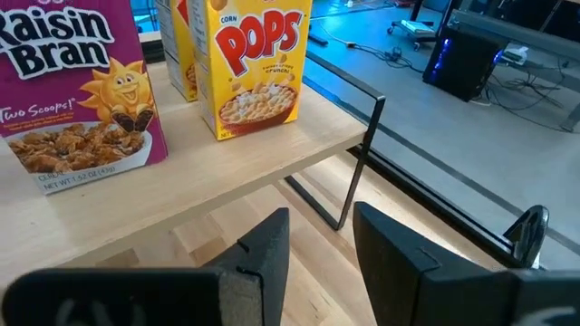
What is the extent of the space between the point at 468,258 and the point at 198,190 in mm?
323

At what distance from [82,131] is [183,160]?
0.206 feet

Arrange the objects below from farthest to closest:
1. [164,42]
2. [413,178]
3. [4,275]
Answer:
[413,178], [164,42], [4,275]

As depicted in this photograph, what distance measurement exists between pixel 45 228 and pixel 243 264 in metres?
0.16

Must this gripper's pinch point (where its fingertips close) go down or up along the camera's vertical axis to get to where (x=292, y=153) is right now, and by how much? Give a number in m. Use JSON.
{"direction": "up", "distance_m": 0.026}

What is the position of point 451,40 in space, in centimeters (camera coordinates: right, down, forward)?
(134.2, -105.7, 250.5)

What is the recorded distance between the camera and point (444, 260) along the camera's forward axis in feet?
0.21

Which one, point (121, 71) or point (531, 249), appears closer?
point (121, 71)

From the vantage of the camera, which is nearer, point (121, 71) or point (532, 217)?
point (121, 71)

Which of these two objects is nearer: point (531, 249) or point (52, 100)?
point (52, 100)

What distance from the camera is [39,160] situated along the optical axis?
0.531ft

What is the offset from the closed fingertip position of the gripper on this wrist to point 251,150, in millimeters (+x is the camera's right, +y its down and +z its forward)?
(-44, -29, 117)

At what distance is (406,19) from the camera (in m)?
3.98

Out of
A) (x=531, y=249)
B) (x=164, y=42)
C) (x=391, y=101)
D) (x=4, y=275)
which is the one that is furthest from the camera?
(x=391, y=101)

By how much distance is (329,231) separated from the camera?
0.36 metres

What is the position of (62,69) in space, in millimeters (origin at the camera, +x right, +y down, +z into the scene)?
(-113, -46, 143)

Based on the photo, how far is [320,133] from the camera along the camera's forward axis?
0.25 m

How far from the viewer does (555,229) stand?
1551 millimetres

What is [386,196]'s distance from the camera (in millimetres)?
408

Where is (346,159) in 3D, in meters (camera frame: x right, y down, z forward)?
(0.080, -0.006, 0.458)

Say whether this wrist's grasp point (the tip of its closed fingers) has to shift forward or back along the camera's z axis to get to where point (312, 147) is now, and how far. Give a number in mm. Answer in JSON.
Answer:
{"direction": "forward", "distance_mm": 126}

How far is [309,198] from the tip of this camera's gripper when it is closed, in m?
0.28

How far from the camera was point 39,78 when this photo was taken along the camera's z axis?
0.14 meters

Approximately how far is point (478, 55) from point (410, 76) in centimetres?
57.8

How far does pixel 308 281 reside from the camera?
0.31 m

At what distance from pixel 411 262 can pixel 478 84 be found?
2.95 m

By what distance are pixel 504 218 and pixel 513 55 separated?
202.5 cm
